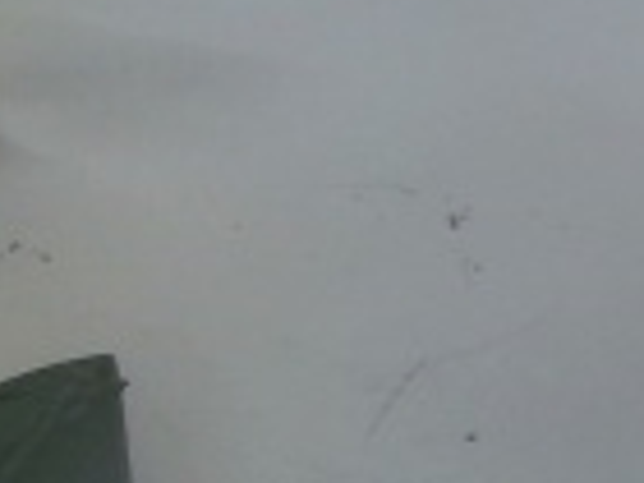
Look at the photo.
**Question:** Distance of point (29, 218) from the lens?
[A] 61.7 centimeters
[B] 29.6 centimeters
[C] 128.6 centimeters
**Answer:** B

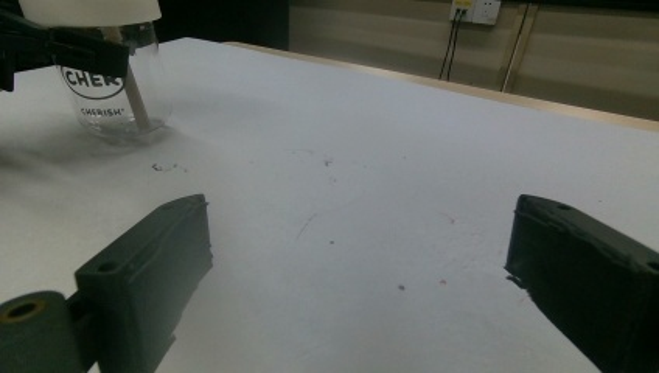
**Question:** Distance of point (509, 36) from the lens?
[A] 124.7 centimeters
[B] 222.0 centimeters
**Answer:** A

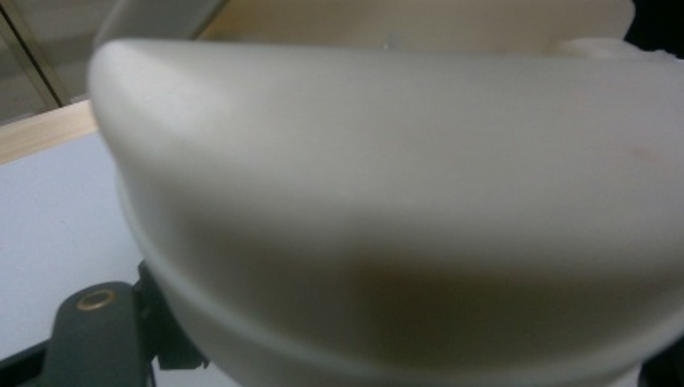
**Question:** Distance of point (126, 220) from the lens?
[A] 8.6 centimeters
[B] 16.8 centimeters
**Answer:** B

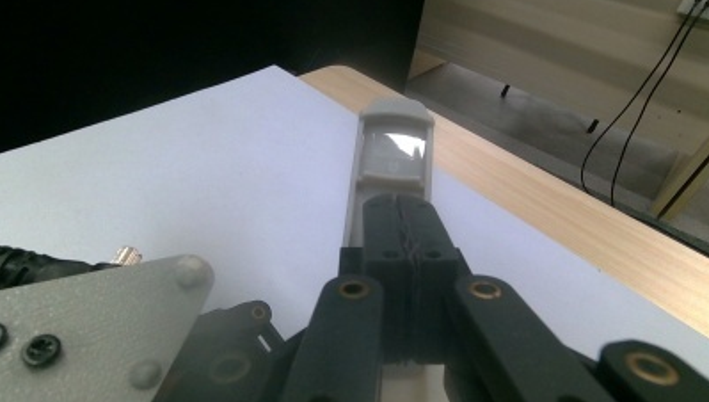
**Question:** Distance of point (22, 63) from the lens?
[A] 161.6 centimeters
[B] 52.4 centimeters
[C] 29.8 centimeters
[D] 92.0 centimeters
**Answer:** B

